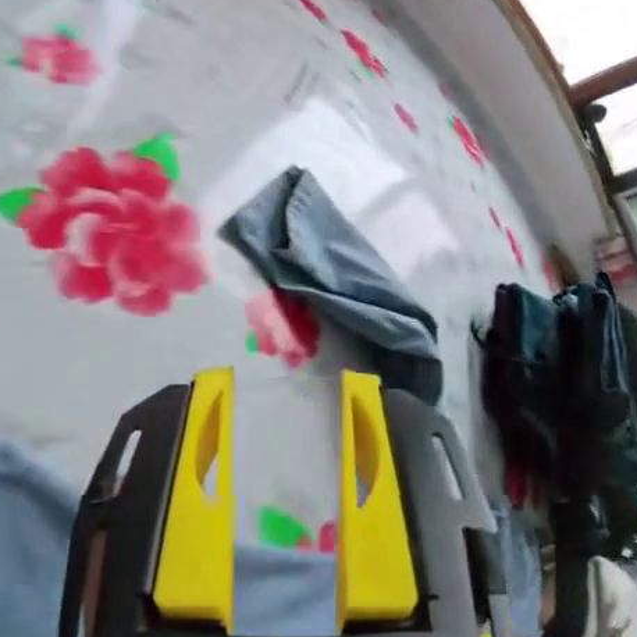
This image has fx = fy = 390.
[request] Tell me if the spot at (x=565, y=310) is farther away than the spot at (x=559, y=206).
[reply] no
[request] Tell me if the spot at (x=579, y=156) is farther away than the spot at (x=305, y=609).
[reply] yes
[request] Tell me if the spot at (x=7, y=71) is farther away than the spot at (x=412, y=221).
[reply] no
[request] Find the distance between the spot at (x=540, y=306) and the camera. (in metres) Round it.
[reply] 0.70 metres
[request] how far is the spot at (x=540, y=306) from the spot at (x=7, y=71) in real life
(in metres) Round it.
[reply] 0.86 metres
